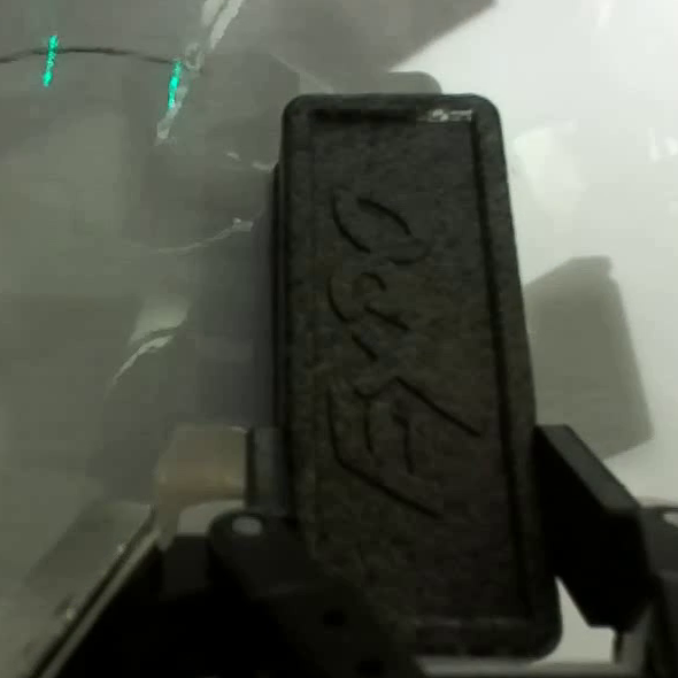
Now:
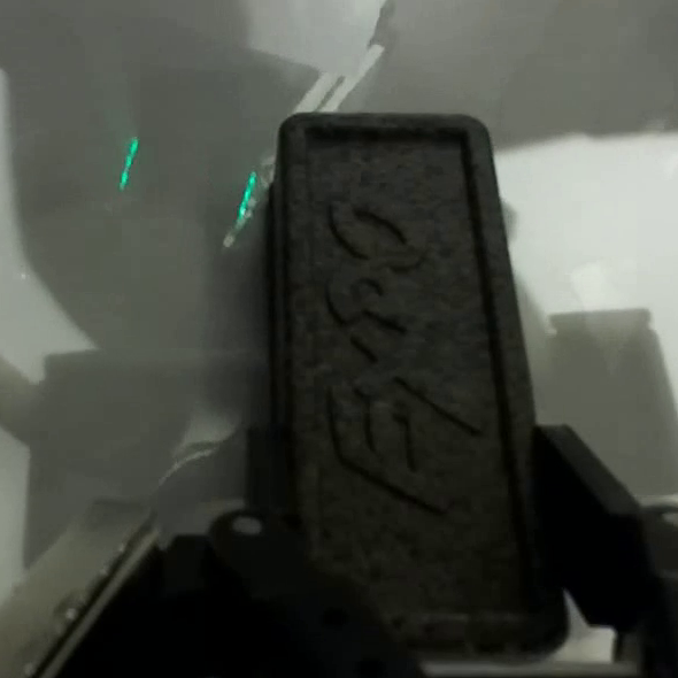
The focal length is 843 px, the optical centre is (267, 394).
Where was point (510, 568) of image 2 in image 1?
moved
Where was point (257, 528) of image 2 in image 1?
on the gripper
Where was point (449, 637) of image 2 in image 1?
moved
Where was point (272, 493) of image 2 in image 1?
on the gripper
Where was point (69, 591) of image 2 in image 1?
on the gripper
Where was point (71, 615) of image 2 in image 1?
on the gripper
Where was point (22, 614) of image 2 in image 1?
on the gripper
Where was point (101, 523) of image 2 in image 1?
on the gripper
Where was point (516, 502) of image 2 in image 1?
moved
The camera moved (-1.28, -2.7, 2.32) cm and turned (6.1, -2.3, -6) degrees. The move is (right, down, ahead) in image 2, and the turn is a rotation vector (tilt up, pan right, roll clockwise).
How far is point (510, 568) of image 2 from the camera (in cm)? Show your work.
In image 1: it moved, so can't triangulate
Depth by eye ≈ 14.8 cm
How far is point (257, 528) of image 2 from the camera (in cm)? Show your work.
In image 1: it moves with the camera, so can't triangulate
Depth by eye ≈ 12.3 cm
